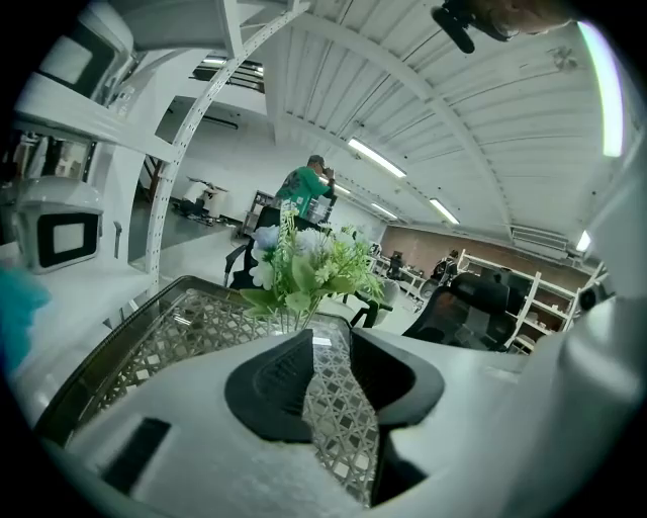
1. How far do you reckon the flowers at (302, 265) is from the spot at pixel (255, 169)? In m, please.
4.32 metres.
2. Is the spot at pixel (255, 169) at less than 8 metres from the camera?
Yes.
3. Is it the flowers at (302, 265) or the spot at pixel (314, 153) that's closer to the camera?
The flowers at (302, 265).
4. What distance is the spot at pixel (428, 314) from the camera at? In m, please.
0.82 metres.
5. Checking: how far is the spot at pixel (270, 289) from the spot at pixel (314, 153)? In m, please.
4.69 metres.
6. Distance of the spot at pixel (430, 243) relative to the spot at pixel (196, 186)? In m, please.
6.64 metres.
